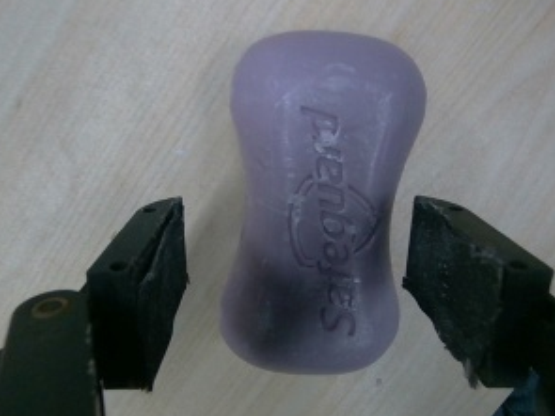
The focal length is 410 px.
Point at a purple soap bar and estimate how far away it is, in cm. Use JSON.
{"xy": [330, 89], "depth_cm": 9.4}
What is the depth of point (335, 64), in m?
0.095
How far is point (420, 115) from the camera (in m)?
0.104
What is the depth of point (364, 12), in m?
0.123
